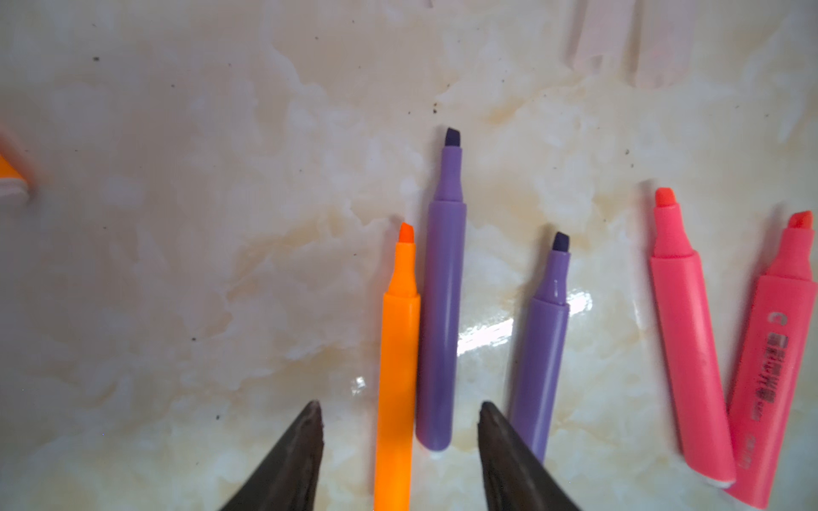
**Question:** how far forward along the tool axis is the orange pen @ (401, 299) relative to the finger tips
**Answer:** approx. 2.9 centimeters

**Question:** Need to align with the orange pen @ (401, 299): what's my horizontal and vertical correction?
**Answer:** 0.1 centimeters to the right, 2.4 centimeters up

**Question:** What is the projected distance from the fingertips to the purple pen @ (447, 208) along the approach direction?
**Answer:** approx. 4.1 centimeters

**Question:** Across and up/down, how far is the purple pen @ (447, 208) from where the TCP is pointing?
**Answer:** 1.8 centimeters to the right, 5.4 centimeters up

